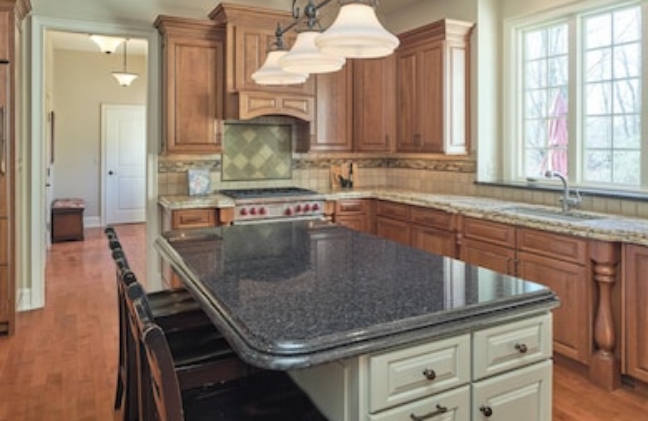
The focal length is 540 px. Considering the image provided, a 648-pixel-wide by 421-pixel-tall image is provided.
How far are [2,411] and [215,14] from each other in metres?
3.25

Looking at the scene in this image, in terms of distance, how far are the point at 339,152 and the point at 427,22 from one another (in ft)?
4.94

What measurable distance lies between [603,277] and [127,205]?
777cm

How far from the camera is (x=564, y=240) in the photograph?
123 inches

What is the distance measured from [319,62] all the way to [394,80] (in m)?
3.02

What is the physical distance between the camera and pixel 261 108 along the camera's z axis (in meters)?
4.63

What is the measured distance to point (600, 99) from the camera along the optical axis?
3.92m

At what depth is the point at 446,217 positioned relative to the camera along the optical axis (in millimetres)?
4173

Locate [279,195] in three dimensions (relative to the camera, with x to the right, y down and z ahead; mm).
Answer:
(-369, -130, 4610)

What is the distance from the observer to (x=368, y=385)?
1.40 meters

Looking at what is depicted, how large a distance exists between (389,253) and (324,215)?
259 cm

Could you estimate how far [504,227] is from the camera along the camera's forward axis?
3568mm

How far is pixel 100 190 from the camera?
882cm

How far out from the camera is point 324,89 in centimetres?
511

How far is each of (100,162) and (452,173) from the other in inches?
242

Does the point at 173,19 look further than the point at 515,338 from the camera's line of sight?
Yes

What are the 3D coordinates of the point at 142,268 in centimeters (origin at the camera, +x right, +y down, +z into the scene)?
(-194, 62, 587)

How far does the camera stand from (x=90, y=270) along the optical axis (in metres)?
5.91

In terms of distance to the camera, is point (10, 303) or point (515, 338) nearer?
point (515, 338)

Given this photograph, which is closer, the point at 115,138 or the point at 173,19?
the point at 173,19

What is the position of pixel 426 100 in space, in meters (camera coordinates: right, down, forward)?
(0.90, -0.97, 4.74)

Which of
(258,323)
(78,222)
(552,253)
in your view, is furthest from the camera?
(78,222)

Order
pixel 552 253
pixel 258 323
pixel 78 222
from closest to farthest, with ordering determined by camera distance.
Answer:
pixel 258 323, pixel 552 253, pixel 78 222
